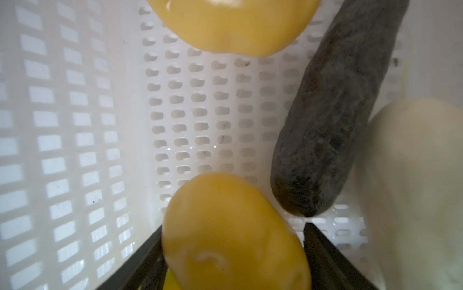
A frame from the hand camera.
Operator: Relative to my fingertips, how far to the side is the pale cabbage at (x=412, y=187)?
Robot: Just about 7.7 centimeters to the right.
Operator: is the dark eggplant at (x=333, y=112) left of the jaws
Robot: nope
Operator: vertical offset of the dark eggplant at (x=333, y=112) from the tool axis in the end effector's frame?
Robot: You'd move 6.5 centimeters up.
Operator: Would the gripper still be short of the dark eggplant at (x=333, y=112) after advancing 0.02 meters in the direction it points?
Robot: nope
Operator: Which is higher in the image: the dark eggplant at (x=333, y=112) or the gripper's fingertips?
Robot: The dark eggplant at (x=333, y=112) is higher in the image.
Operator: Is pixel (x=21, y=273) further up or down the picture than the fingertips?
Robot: In the picture, pixel (x=21, y=273) appears further down.
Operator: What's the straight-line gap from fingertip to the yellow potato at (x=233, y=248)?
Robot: 3.1 centimeters away.
